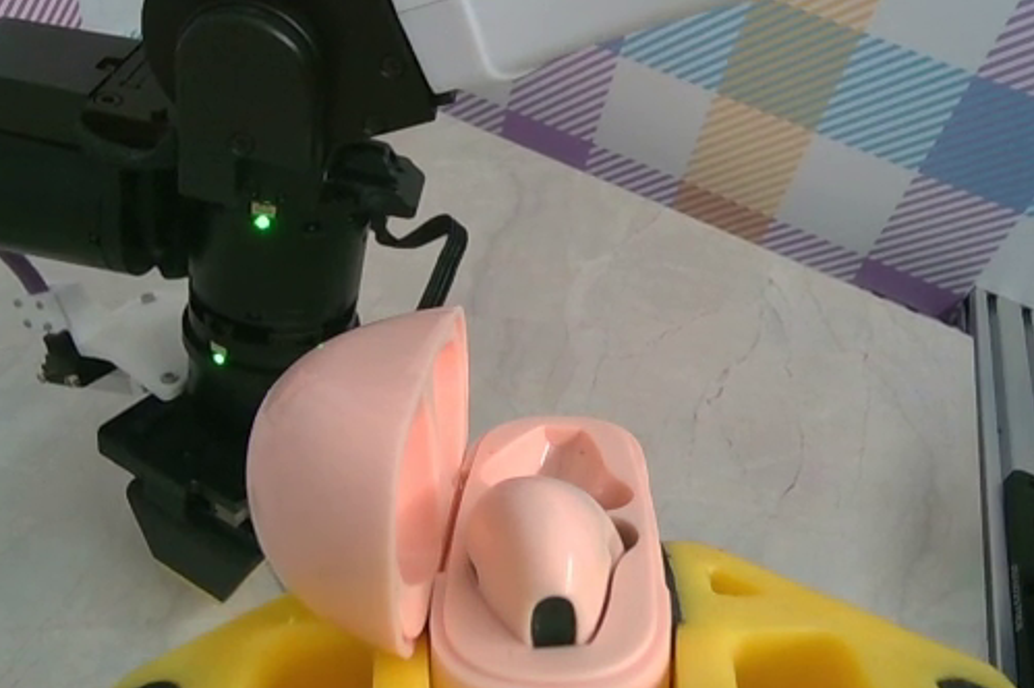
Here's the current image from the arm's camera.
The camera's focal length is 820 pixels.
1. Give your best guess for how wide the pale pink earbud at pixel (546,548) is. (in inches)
0.5
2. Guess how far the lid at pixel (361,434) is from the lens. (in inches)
2.7
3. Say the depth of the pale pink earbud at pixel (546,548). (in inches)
2.6
